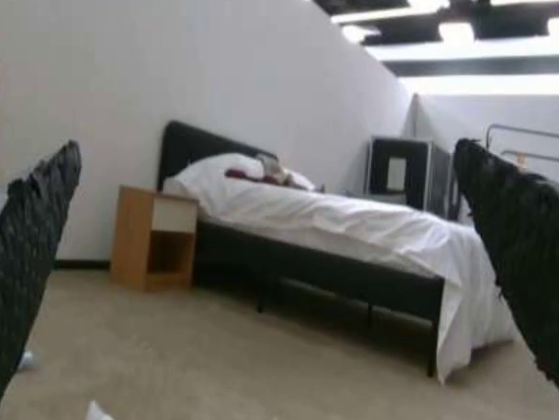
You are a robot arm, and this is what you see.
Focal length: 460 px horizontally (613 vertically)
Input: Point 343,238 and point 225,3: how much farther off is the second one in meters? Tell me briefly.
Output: Around 1.23m, I think.
